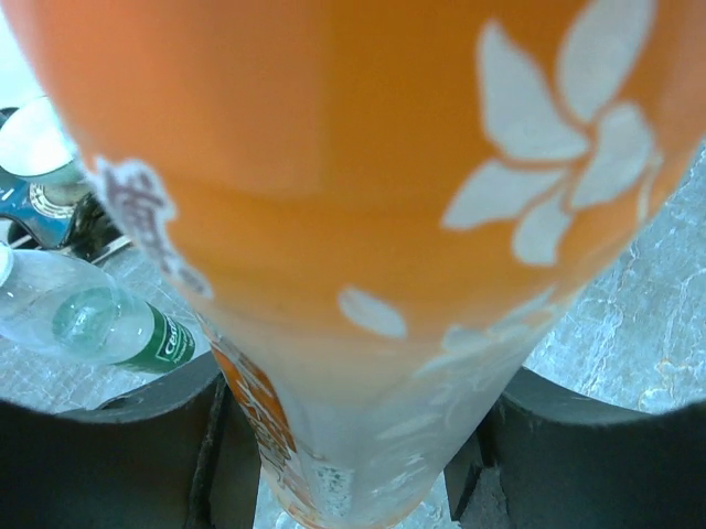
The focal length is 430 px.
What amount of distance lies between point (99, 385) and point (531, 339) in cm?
43.1

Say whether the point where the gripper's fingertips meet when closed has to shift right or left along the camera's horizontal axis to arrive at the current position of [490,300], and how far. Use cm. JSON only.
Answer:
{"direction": "right", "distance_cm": 1.7}

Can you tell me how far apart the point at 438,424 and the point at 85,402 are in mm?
416

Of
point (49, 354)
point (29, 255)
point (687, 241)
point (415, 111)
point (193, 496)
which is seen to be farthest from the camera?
point (687, 241)

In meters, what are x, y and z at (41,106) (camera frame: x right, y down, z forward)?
(-0.343, -0.173, 0.460)

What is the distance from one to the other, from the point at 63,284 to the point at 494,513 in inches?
9.51

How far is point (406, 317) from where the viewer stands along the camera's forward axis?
2.02 inches

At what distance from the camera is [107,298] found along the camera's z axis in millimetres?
251

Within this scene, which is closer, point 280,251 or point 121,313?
point 280,251

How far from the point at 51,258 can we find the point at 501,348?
0.835 ft

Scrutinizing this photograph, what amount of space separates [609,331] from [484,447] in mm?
340

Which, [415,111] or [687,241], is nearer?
[415,111]

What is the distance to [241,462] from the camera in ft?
0.309

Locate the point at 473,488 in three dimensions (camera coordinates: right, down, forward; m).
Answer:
(0.023, 0.045, 0.087)

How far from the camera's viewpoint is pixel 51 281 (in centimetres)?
22.4

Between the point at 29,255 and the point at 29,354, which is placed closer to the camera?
the point at 29,255

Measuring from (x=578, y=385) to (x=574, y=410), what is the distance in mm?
324

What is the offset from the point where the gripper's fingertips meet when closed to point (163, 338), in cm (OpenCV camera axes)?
(-13.1, 3.1, 14.2)

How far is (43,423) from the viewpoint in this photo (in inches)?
1.57

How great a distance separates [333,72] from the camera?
0.130 feet

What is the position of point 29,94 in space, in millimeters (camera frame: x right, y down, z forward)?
(-425, -222, 550)

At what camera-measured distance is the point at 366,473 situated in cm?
8.6

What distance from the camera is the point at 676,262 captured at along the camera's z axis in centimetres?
38.2

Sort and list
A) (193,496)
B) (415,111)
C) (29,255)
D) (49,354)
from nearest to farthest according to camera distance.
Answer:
1. (415,111)
2. (193,496)
3. (29,255)
4. (49,354)

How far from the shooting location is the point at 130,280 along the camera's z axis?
0.434m

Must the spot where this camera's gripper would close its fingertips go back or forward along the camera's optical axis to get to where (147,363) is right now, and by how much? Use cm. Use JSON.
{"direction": "forward", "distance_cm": 14.1}

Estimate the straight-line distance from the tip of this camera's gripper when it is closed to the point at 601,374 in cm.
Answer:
29.2
